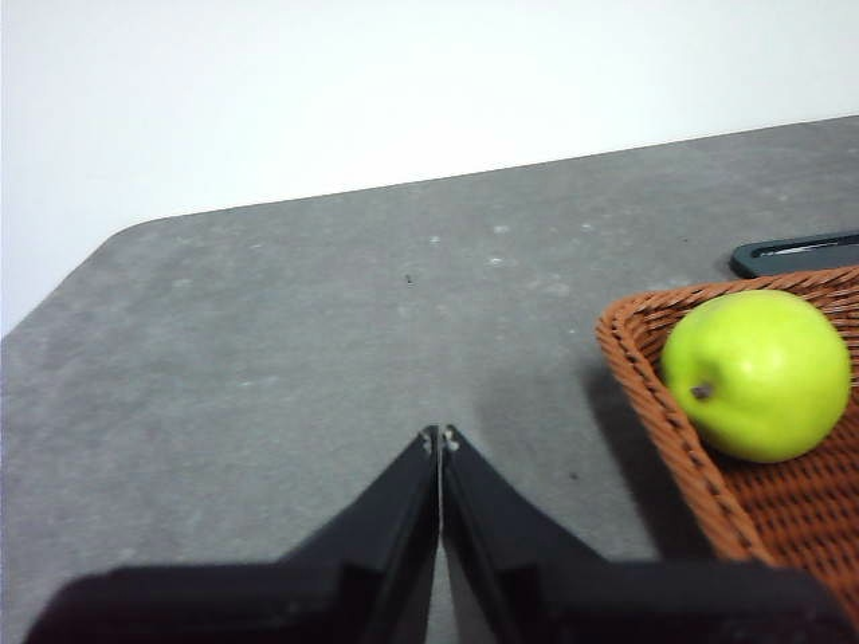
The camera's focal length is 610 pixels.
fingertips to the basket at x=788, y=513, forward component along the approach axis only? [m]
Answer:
About 0.091 m.
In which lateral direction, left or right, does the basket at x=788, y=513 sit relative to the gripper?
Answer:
Right.
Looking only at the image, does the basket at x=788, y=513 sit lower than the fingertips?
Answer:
Yes.
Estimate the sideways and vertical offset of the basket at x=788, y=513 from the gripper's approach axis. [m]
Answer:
Right by 0.141 m and down by 0.087 m.
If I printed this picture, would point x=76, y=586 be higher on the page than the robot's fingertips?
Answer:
No.
